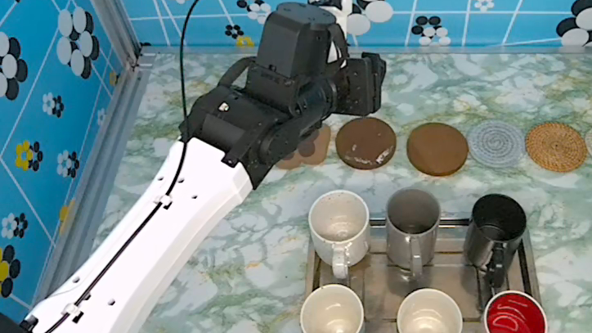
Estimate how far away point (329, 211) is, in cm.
91.7
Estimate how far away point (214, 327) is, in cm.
87.7
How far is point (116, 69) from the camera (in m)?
1.243
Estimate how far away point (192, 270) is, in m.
0.935
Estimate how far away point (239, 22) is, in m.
1.227
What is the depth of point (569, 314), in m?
0.888
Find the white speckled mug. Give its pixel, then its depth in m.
(338, 220), 0.960 m
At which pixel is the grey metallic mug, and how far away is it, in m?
(413, 214), 0.892 m
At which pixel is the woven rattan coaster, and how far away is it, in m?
(556, 147), 1.071 m
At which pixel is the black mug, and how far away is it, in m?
(497, 225), 0.937 m
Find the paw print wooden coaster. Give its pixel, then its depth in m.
(311, 146), 1.071 m
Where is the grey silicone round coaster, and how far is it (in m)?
(496, 142), 1.079 m
